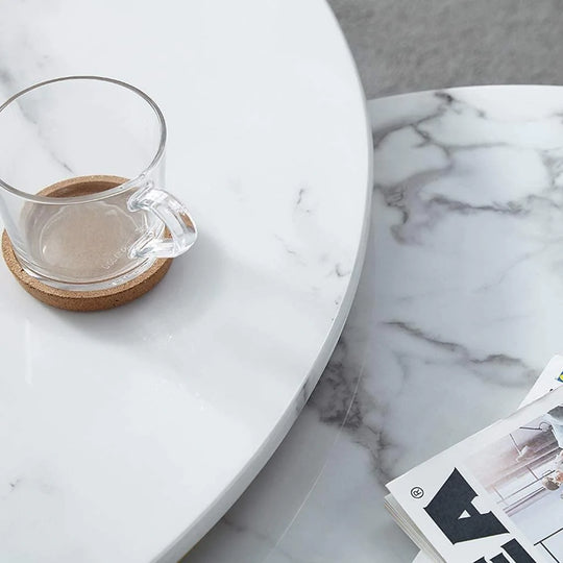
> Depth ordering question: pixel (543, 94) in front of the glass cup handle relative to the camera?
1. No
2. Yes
1
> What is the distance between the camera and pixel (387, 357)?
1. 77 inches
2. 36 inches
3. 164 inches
2
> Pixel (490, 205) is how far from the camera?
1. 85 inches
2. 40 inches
2
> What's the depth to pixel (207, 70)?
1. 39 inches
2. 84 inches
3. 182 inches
1
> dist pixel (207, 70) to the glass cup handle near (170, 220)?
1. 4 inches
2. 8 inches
2
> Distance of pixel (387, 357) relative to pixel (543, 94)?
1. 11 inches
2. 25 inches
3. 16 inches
1
